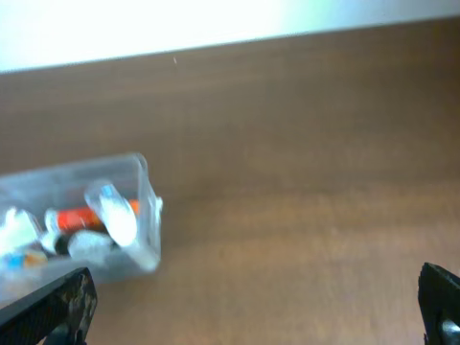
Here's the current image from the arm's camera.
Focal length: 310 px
From the tips of the fingers, how far is it to the container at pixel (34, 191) (cm)? Round it. Just the number.
44
